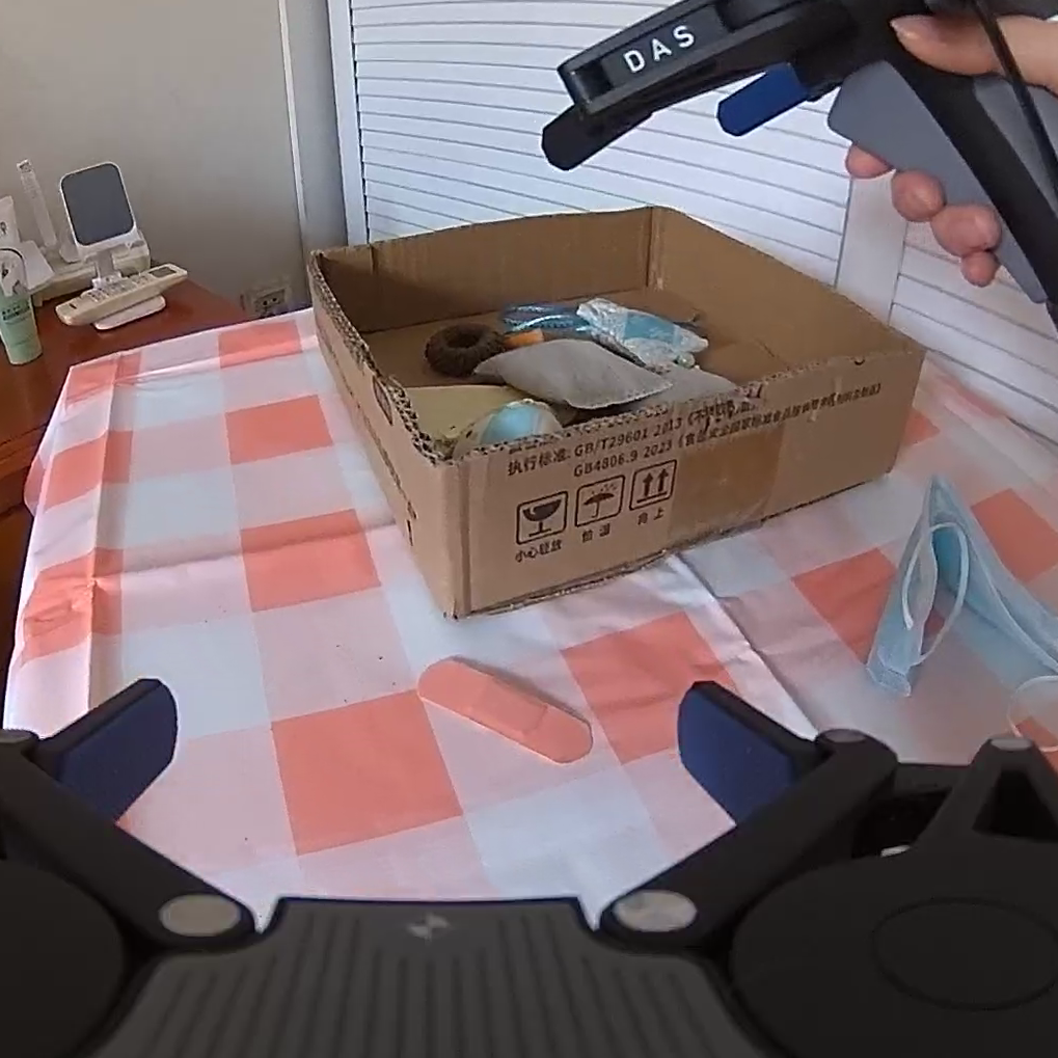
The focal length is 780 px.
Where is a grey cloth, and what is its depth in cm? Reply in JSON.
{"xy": [571, 371], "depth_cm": 37.0}
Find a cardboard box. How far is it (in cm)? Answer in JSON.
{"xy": [519, 521], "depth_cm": 27.7}
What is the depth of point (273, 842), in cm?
23.0
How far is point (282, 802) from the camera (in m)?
0.242
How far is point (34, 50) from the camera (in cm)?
72.3
